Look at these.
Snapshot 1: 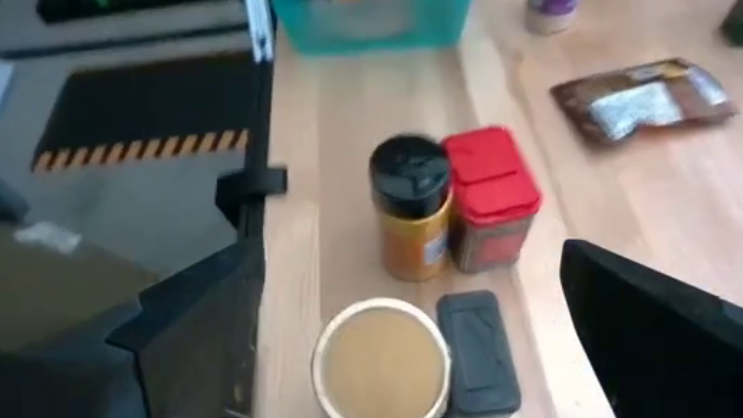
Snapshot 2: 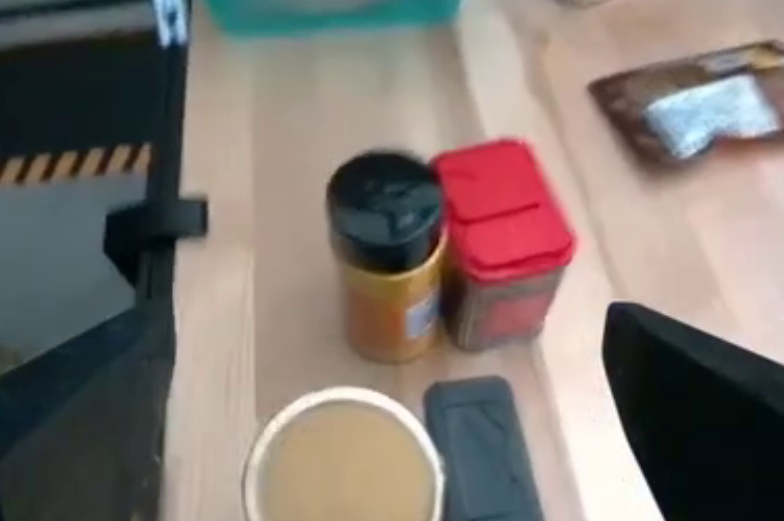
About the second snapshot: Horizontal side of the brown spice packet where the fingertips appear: left
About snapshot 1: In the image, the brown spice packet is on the right.
